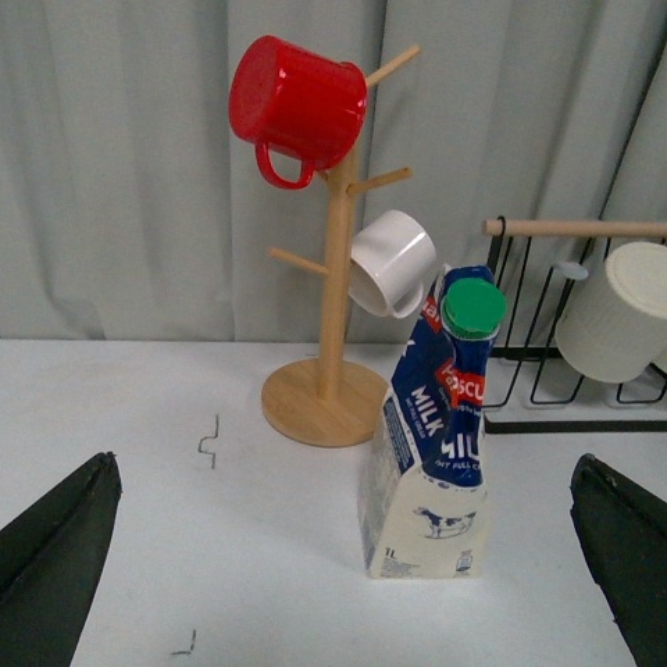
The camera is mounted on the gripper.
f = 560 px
### If the image's left-right axis were reversed, which side of the green cap at (474, 305) would the cup be on: right or left?
right

### Suppose the picture is reflected across a vertical line. Would the green cap at (474, 305) then sit to the left or right of the cup?
left

